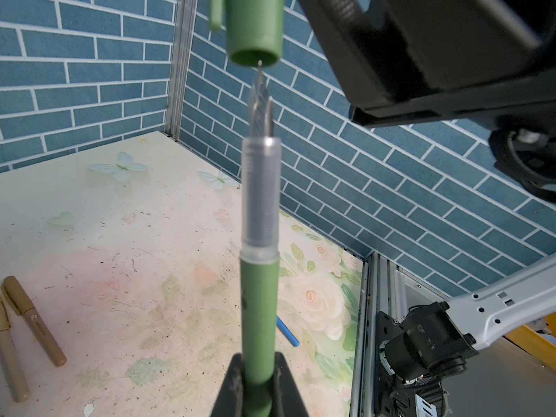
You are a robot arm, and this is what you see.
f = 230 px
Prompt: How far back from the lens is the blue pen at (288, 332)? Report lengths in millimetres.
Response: Approx. 394 millimeters

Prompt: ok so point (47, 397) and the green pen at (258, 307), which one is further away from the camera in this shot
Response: Point (47, 397)

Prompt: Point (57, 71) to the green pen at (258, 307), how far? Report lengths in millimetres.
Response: Approx. 583 millimeters

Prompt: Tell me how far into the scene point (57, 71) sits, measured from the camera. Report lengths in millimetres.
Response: Approx. 408 millimeters

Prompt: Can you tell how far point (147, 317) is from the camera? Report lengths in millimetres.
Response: Approx. 320 millimeters

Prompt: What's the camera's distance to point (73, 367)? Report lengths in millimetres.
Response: Approx. 245 millimeters

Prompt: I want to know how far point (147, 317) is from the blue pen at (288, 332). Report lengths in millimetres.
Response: Approx. 229 millimeters

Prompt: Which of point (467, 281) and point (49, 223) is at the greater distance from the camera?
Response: Point (467, 281)

